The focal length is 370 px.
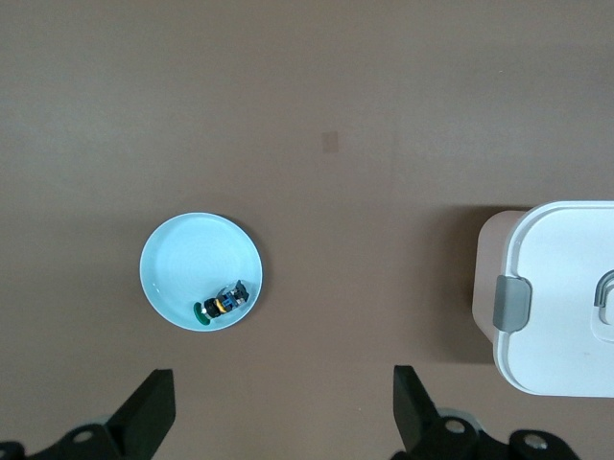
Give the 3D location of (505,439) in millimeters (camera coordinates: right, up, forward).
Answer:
(329, -347, 622)

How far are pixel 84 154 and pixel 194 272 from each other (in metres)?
0.235

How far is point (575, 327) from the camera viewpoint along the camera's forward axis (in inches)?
17.01

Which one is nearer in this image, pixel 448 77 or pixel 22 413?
pixel 448 77

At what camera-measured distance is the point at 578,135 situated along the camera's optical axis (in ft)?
1.766

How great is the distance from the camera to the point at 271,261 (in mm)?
569

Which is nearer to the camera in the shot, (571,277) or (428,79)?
(571,277)

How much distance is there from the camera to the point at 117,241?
1.850 feet

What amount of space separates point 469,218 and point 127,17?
22.45 inches

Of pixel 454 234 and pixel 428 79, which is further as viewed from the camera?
pixel 454 234

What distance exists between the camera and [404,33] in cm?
51.7

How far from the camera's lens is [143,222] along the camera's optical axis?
22.01 inches

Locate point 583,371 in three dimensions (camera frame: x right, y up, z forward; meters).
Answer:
(0.328, -0.165, 0.442)

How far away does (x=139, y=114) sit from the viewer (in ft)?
1.750

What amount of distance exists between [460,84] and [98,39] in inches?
20.29

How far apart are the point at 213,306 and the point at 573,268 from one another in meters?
0.450

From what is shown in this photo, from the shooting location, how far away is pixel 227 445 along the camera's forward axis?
24.40 inches

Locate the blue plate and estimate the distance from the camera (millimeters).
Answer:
[183,264], 563 millimeters

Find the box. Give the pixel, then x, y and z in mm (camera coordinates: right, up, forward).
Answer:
(556, 298), at (285, -75, 426)
